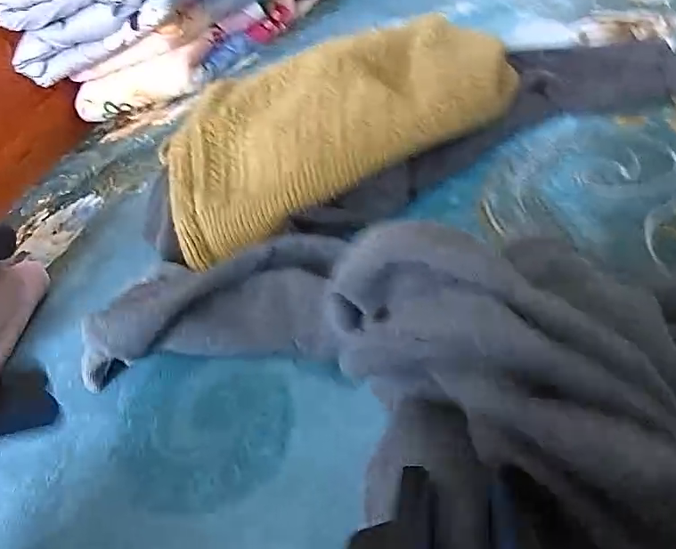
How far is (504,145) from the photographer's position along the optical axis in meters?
0.422

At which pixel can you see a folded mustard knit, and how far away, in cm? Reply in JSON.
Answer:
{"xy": [334, 123], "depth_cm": 39.7}

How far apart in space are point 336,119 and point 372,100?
3.1cm

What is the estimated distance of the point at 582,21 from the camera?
61.9 centimetres

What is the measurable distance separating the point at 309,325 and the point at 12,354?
394 mm

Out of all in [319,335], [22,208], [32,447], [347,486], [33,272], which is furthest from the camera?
[22,208]

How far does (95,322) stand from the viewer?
35.9cm

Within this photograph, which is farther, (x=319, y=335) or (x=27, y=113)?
(x=27, y=113)

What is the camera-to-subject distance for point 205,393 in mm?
328

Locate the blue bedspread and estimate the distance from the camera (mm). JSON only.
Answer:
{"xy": [174, 488], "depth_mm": 279}

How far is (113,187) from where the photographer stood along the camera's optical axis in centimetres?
77.5

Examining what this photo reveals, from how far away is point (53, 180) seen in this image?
3.258 feet

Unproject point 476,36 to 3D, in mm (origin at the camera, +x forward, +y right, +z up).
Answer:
(445, 112, 216)

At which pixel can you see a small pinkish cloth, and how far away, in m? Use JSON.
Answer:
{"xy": [4, 310], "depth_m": 0.499}

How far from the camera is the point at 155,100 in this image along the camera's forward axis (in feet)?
3.512

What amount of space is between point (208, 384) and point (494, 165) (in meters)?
0.260

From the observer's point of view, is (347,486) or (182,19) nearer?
(347,486)

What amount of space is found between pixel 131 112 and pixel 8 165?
29.5cm

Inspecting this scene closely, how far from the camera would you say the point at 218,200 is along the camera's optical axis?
16.37 inches

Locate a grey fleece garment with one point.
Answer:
[637,354]

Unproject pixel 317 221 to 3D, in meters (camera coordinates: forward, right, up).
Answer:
(0.395, -0.015, 0.038)
